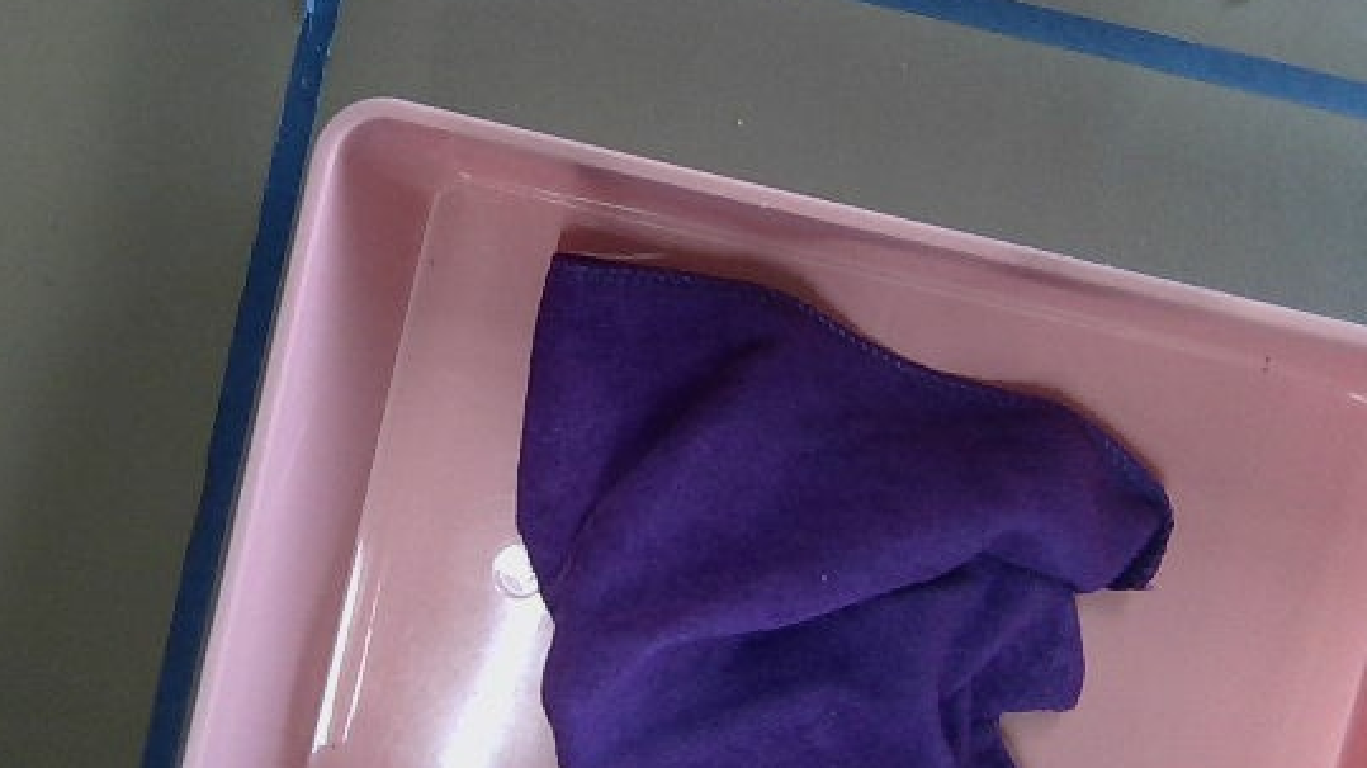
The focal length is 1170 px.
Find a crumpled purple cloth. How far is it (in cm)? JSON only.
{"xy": [802, 561], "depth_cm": 30.8}
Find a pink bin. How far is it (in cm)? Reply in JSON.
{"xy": [394, 460], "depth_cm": 35.3}
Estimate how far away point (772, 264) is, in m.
0.346
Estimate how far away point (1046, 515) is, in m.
0.316
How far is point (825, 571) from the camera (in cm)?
30.5
